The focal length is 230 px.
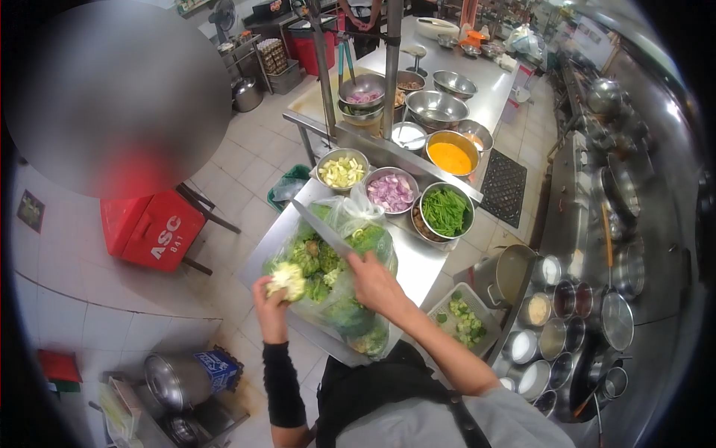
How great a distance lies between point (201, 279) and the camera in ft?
5.242

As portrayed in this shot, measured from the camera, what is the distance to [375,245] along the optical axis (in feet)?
1.770

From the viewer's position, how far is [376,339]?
0.531m

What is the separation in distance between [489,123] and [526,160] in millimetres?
1539

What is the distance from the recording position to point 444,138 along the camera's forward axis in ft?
2.454

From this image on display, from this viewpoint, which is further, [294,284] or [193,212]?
[193,212]

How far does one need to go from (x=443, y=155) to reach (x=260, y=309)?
0.777 meters

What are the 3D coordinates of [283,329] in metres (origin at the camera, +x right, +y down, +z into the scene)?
(-0.161, 0.196, 0.402)

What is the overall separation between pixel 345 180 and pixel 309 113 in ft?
1.560

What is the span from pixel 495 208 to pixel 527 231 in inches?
16.02

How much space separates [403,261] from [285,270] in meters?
0.386

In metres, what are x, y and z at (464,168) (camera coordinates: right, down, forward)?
(0.362, -0.221, 0.758)

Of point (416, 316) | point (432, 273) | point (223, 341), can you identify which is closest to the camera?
point (416, 316)

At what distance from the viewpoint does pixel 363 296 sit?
42.0cm

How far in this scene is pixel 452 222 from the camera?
638 millimetres

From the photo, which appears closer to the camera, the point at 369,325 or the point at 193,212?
the point at 369,325

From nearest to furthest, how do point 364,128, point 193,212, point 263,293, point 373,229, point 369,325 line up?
point 263,293, point 369,325, point 373,229, point 364,128, point 193,212

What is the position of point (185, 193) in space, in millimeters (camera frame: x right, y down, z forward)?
(-1130, -231, 1103)

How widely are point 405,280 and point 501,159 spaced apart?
6.657 ft

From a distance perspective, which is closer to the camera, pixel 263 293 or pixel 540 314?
pixel 263 293

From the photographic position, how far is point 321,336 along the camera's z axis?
57.8cm

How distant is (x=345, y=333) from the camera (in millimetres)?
493

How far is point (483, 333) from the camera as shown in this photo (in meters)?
1.034
